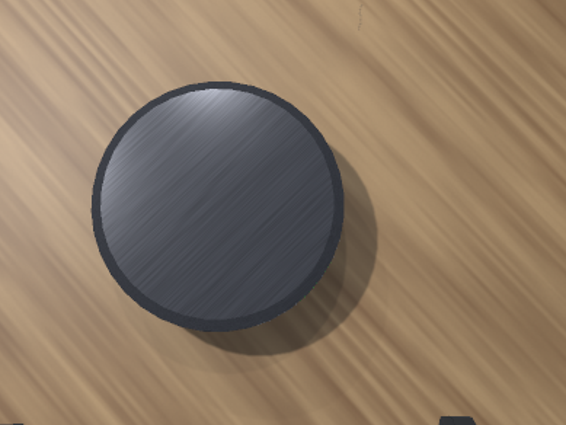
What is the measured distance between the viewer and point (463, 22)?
27.7 centimetres

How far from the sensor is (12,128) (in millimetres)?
264

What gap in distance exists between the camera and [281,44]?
0.894 feet

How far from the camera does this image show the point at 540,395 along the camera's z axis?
0.849 feet

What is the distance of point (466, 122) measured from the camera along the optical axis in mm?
271

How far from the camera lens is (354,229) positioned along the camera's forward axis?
10.39 inches

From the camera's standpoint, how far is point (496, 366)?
26.0 cm

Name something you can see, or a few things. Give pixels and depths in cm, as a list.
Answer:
- can (217, 207): 22.8 cm

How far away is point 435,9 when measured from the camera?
277 millimetres
